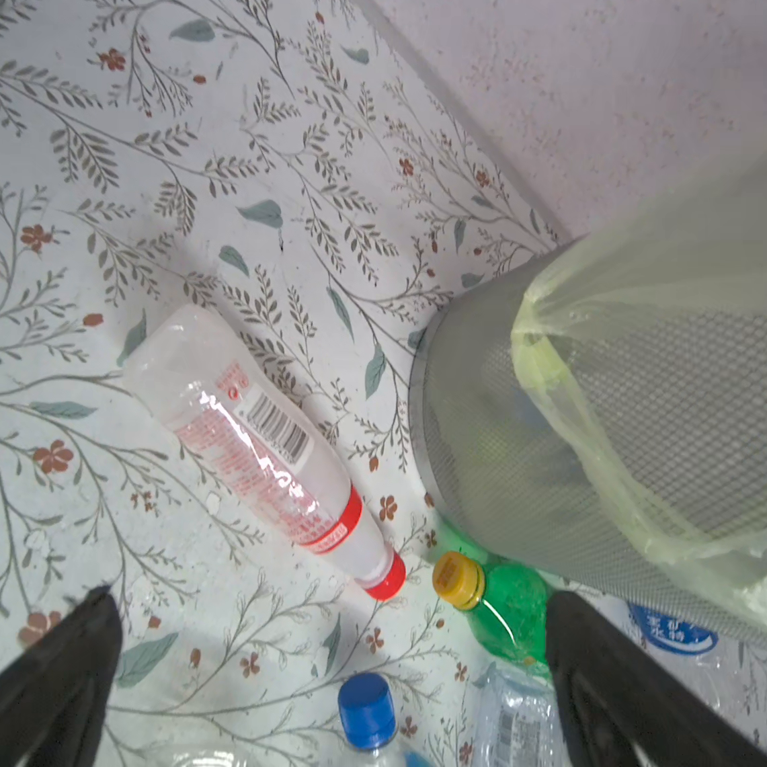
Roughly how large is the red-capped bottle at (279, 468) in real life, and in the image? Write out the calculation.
Real span ≈ 19.9 cm
Edges: (154, 331), (395, 594)
Span in the image = √((395 − 154)² + (594 − 331)²) = 357 px
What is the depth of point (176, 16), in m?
0.29
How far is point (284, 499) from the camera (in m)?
0.23
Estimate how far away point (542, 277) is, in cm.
22.4
